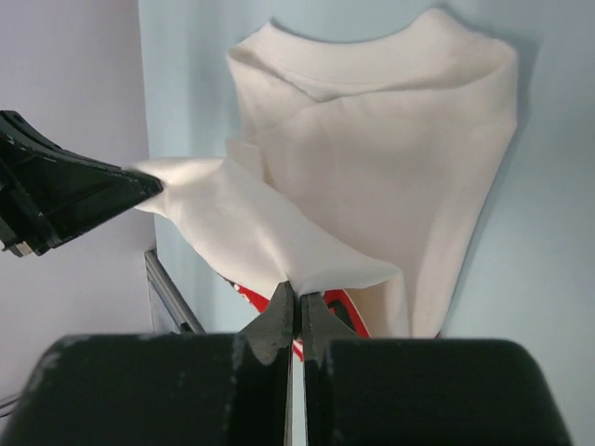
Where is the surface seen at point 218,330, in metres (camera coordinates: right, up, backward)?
(-0.117, -0.140, -0.553)

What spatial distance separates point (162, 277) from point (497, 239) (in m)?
0.652

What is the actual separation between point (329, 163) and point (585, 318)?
174mm

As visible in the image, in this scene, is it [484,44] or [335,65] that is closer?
[484,44]

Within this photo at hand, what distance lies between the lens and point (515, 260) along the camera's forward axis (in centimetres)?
19.2

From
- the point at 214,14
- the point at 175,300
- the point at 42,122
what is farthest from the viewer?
the point at 175,300

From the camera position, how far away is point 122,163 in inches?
26.23

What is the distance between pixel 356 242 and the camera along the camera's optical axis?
0.820 ft

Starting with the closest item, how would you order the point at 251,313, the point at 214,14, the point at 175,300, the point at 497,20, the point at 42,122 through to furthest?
the point at 497,20 < the point at 214,14 < the point at 251,313 < the point at 42,122 < the point at 175,300

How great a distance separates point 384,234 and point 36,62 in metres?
0.569

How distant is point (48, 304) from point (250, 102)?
660mm

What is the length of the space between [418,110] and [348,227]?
0.090 metres

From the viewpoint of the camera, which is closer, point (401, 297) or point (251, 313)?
point (401, 297)

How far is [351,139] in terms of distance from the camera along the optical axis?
247 millimetres

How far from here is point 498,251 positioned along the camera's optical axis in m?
0.197

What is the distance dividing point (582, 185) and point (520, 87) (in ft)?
0.177

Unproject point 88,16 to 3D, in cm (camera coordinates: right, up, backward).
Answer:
(-30.4, 32.8, -52.0)

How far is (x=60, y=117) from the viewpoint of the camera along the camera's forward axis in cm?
56.7

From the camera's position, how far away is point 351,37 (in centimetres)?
23.5

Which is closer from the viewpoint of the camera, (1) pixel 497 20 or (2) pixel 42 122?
(1) pixel 497 20

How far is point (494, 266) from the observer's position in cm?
20.2

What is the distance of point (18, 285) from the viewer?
0.669 metres

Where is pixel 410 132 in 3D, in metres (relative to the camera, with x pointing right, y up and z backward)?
(0.068, 0.063, -0.214)
